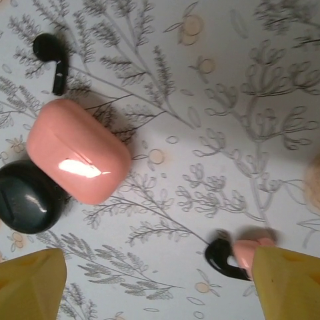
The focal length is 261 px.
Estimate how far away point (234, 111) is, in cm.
13.1
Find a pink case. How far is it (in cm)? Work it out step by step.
Location: (79, 151)
Endpoints: (38, 117), (117, 187)
Span in pixels = sqrt((117 - 38)^2 + (187 - 117)^2) = 106 px
Real span: about 5.7 cm
Depth = focal length * real span / span in pixels = 261 * 5.7 / 106 = 14.0 cm
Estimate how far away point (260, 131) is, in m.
0.13
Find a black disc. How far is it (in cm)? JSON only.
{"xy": [24, 196], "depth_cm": 15.6}
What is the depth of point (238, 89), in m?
0.13
